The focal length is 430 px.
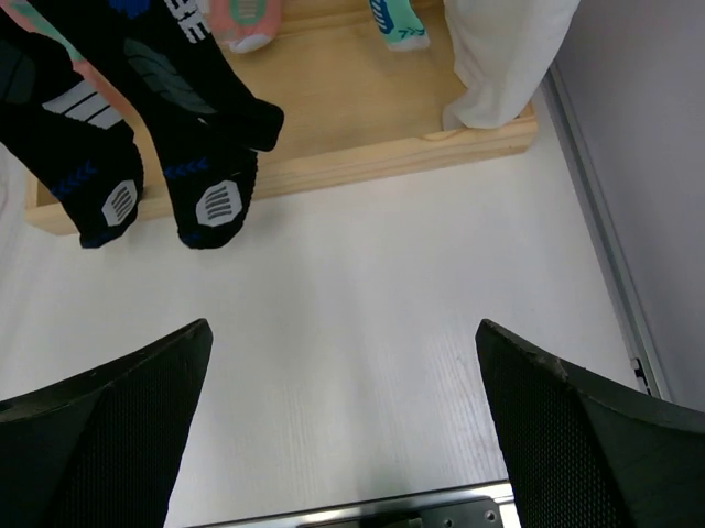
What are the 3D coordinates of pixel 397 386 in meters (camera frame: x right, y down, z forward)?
(0.046, 0.122, 0.442)

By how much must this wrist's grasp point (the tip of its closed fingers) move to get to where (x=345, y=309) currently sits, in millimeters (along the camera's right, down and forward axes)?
(-4, 25, 318)

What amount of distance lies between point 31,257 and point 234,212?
1.000ft

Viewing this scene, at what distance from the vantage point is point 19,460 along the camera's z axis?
63mm

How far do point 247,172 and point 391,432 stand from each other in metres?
0.29

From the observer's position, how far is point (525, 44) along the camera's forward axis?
0.31 metres

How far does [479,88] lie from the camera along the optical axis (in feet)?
1.52

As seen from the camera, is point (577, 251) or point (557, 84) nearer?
point (577, 251)

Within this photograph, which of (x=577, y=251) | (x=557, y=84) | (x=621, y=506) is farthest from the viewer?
(x=557, y=84)

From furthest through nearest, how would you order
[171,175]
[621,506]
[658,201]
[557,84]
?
[557,84]
[658,201]
[171,175]
[621,506]

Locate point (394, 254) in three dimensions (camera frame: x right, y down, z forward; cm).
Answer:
(4.7, -1.4, 47.7)

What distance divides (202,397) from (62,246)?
0.26 m

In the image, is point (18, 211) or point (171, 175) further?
point (18, 211)

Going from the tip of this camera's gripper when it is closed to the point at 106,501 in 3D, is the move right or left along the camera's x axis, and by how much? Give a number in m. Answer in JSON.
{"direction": "left", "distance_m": 0.046}

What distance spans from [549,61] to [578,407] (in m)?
0.30

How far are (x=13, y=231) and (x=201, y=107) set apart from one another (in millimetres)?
415

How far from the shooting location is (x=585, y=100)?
48.3cm

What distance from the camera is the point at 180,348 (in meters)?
0.12

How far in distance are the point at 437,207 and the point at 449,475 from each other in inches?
11.00

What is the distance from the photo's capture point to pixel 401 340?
1.486 ft

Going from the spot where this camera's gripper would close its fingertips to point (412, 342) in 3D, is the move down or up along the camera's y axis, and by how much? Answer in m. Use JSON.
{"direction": "down", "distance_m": 0.058}

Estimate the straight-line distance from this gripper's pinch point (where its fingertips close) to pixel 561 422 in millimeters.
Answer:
76

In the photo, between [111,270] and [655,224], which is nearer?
[655,224]

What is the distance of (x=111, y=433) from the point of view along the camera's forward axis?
87 mm

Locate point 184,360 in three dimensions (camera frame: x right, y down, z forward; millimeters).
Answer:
(-49, 27, 126)

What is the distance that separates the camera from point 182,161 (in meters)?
0.33

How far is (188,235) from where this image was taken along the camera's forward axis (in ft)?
1.33
